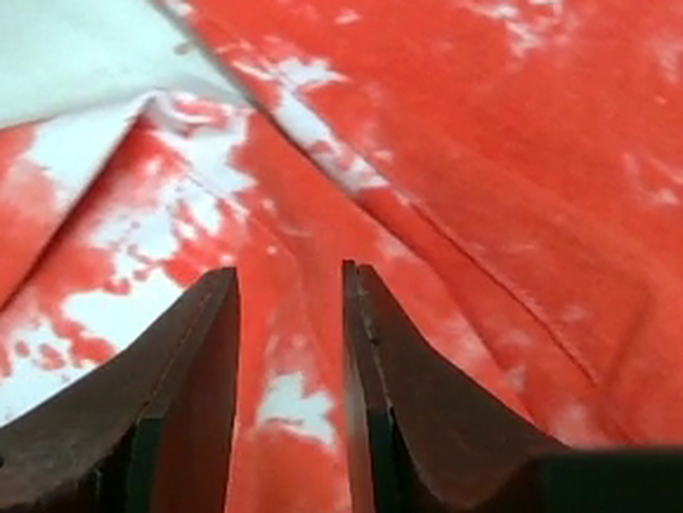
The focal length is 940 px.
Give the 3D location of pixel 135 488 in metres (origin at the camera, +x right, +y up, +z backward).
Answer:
(-0.018, -0.020, -0.084)

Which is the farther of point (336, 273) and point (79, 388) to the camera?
point (336, 273)

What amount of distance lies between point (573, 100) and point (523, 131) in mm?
16

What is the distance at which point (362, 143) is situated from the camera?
10.24 inches

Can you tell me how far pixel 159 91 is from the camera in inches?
10.83

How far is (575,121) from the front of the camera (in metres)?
0.25

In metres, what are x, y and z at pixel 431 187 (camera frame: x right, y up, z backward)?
(0.024, 0.019, -0.251)

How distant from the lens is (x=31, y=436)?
8.4 cm

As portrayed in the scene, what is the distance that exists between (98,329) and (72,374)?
15mm

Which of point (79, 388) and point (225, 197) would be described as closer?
point (79, 388)

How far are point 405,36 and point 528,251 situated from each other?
0.07 m

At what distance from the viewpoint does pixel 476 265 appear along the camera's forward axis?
9.65 inches

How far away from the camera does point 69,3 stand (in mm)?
301

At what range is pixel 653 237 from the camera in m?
0.24

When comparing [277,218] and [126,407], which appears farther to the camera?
[277,218]

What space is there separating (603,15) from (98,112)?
145mm

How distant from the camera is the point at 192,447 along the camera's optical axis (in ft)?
0.37

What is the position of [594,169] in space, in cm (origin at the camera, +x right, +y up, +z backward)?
(6.6, 2.3, -24.5)

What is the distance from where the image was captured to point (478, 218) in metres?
0.24

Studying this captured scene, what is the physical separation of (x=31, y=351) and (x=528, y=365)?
0.479 feet

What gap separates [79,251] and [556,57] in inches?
5.94
